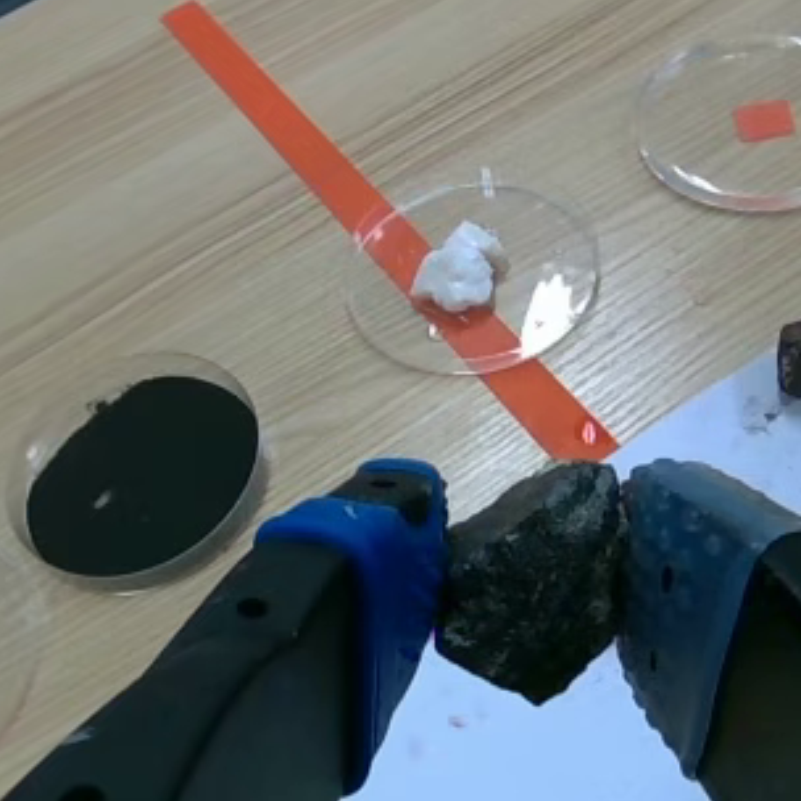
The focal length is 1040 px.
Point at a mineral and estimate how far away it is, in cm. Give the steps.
Pixel: (530, 620)
Edges: (450, 568), (622, 590)
Span in pixels = sqrt((622 - 450)^2 + (590 - 568)^2) = 173 px
Real span: about 2.2 cm
Distance from the camera = focal length * real span / span in pixels = 1040 * 2.2 / 173 = 13.2 cm
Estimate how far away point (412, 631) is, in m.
0.125
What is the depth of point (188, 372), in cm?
36.6
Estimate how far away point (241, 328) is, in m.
0.374
